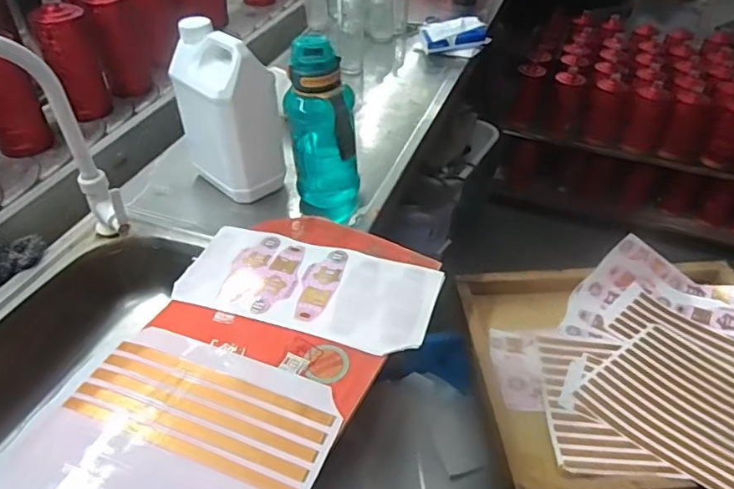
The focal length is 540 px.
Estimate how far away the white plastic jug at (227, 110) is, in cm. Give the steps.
Opposite edges: (202, 16), (249, 204)
Real size ≈ 29.0 cm
Apparent size = √((249 - 202)² + (204 - 16)²) = 194 px
Depth = focal length × real size / apparent size = 540 × 29.0 / 194 = 80.7 cm
